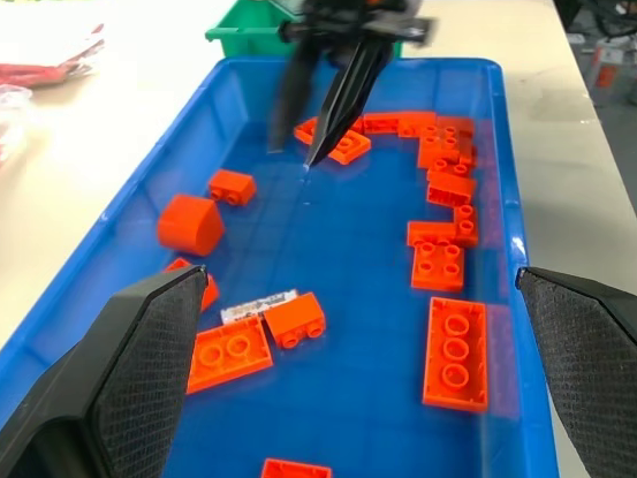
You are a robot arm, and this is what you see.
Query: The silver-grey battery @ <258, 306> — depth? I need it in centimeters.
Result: 25.5 centimeters
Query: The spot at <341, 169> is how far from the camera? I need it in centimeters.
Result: 34.7 centimeters
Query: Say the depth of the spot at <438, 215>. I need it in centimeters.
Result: 30.4 centimeters
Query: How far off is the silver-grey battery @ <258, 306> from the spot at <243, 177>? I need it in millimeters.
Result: 111 millimeters
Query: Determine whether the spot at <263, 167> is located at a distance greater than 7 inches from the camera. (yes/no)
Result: Yes
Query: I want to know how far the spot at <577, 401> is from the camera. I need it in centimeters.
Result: 7.8 centimeters
